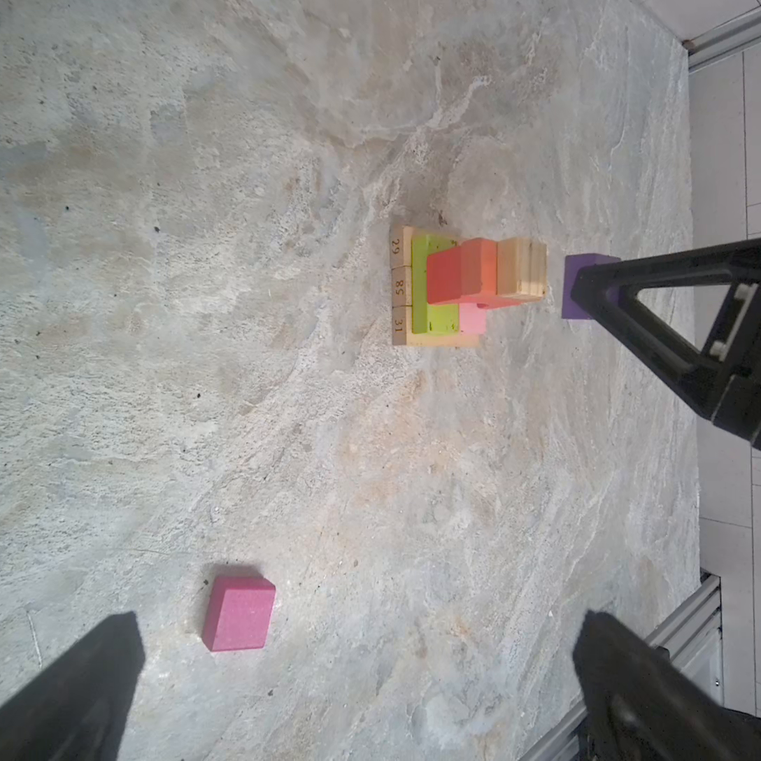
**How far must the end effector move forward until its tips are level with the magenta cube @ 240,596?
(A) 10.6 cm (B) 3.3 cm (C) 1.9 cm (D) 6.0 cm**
A

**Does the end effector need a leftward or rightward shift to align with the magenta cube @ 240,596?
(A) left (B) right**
A

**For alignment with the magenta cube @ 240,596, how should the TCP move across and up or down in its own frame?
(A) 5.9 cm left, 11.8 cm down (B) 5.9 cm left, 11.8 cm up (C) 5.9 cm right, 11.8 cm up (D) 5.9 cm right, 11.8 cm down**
A

